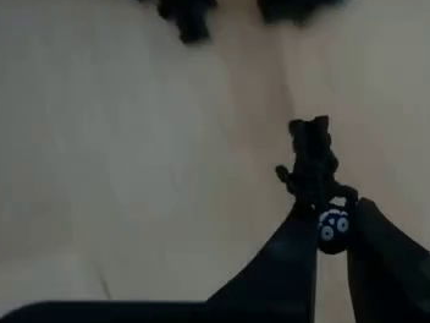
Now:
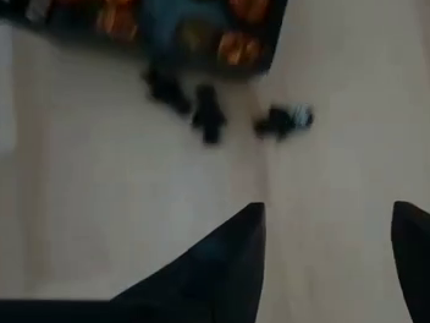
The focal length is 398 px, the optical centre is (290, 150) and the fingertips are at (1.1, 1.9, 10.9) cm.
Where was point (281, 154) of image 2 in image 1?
[303, 43]
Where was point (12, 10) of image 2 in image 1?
out of view
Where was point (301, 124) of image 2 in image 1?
out of view
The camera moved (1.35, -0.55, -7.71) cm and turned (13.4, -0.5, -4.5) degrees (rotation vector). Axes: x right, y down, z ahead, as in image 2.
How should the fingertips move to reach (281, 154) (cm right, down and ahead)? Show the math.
Same point in image 1: (303, 43)
Lens distortion: small
With the camera's turn undone = (303, 43) rotated by (-13.4, 0.5, 4.5) degrees = (310, 140)
Shift in x = 310 - 281 = 29 px
Pixels from centre = 310 - 290 = 20 px
Depth = (focal length * move right - pixels from centre * move ahead) / shift = (398 * 1.35 - 20 * (-7.71)) / 29 = (537.3 - (-154.2)) / 29 = 691.5 / 29 = 23.8 cm
Right of the camera = (x - centre x) * depth / focal length = (281 - 290) * 23.8 / 398 = -0.5 cm
Down from the camera = (y - centre y) * depth / focal length = (154 - 150) * 23.8 / 398 = 0.2 cm
Offset = (right, down, depth) - fingertips = (-0.5, 0.2, 23.8) - (1.1, 1.9, 10.9) = (-1.6, -1.7, 12.9) cm
Between the fingers? no
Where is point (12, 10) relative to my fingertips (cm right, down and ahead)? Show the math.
Same point in image 1: out of view, so can't triangulate
Depth: about 20.5 cm
Right of the camera: about -14.5 cm
Down from the camera: about -7.3 cm
Offset = (right, down, depth) - fingertips = (-14.5, -7.3, 20.5) - (1.1, 1.9, 10.9) = (-15.6, -9.2, 9.6) cm
Between the fingers? no
